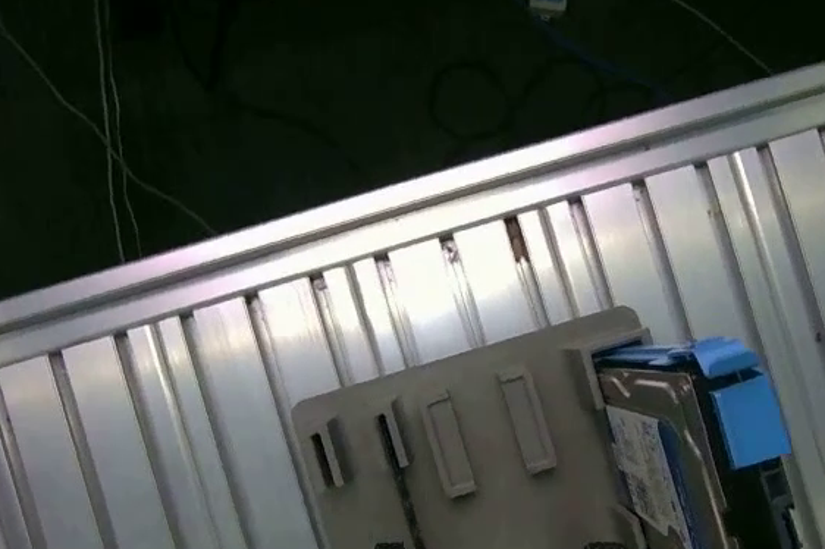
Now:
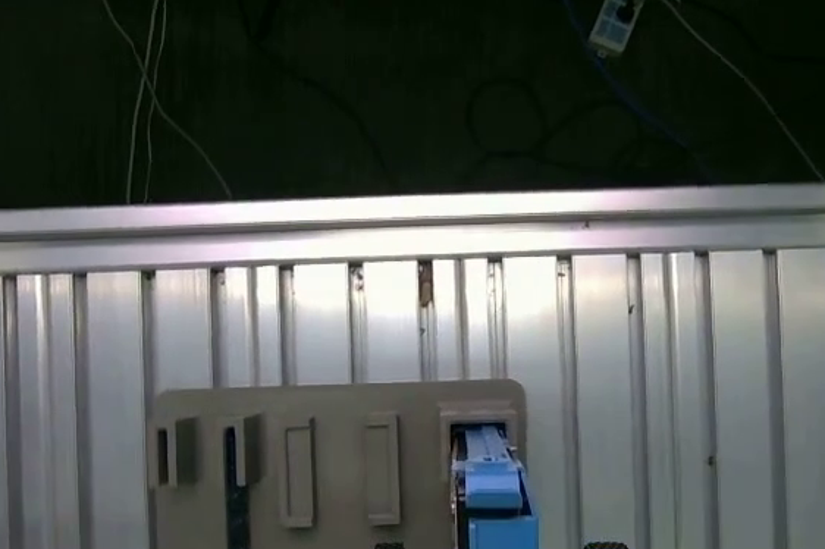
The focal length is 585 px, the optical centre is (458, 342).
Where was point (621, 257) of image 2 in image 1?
[689, 168]
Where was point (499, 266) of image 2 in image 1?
[579, 205]
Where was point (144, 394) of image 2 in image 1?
[277, 410]
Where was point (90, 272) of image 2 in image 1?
[195, 309]
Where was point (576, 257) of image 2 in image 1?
[648, 179]
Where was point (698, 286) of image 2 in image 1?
[766, 178]
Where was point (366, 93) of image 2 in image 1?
[329, 111]
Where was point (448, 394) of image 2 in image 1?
[566, 334]
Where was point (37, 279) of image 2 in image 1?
[146, 329]
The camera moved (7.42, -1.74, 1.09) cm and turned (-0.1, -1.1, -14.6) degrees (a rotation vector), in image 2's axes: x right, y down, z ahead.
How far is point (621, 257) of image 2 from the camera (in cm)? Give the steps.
Same point in image 1: (689, 168)
Lens distortion: small
Without the rotation = (689, 168) rotated by (0.1, 1.1, 14.6) degrees = (739, 231)
Shift in x = 739 - 621 = 118 px
Pixels from centre = 739 - 458 = 281 px
Depth = (focal length × move right - pixels from centre × move ahead) / shift = (585 × 7.42 - 281 × 1.09) / 118 = (4340.7 - 306.29) / 118 = 4034.41 / 118 = 34.2 cm
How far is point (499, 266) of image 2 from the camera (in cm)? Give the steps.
Same point in image 1: (579, 205)
Lens distortion: small
Without the rotation = (579, 205) rotated by (0.1, 1.1, 14.6) degrees = (622, 240)
Shift in x = 622 - 499 = 123 px
Pixels from centre = 622 - 458 = 164 px
Depth = (focal length × move right - pixels from centre × move ahead) / shift = (585 × 7.42 - 164 × 1.09) / 123 = (4340.7 - 178.76) / 123 = 4161.94 / 123 = 33.8 cm
